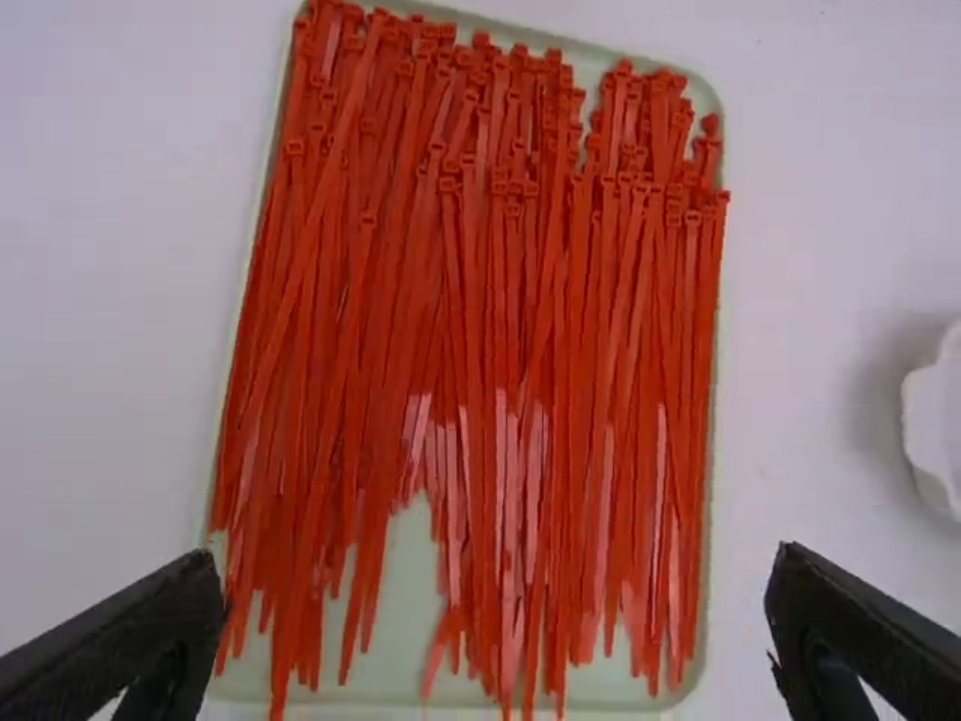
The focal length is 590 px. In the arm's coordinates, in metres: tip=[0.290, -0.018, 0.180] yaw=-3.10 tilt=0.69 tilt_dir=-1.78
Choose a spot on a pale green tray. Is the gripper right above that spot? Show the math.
Pale green tray: pixel (392, 571)
Spot straight below the gripper: (412, 518)
Offset right in the picture ≈ -0.009 m
Offset up in the picture ≈ -0.027 m
Picture right, in the arm's axes = (cos(yaw), sin(yaw)) = (cos(-3.10), sin(-3.10)) = (-0.999, -0.042)
Picture up, in the arm's axes = (-sin(yaw), cos(yaw)) = (0.042, -0.999)
Move = offset right × picture right + offset up × picture up = -0.009 × (-0.999, -0.042) + (-0.027) × (0.042, -0.999) = (0.008, 0.027) m
Target = tip + move = (0.290, -0.018) + (0.008, 0.027) = (0.298, 0.009) m
Length of the move = √(0.008² + 0.027²) = 0.028 m
Lined up (within 0.02 m)? 0.028 ≥ 0.02, so no
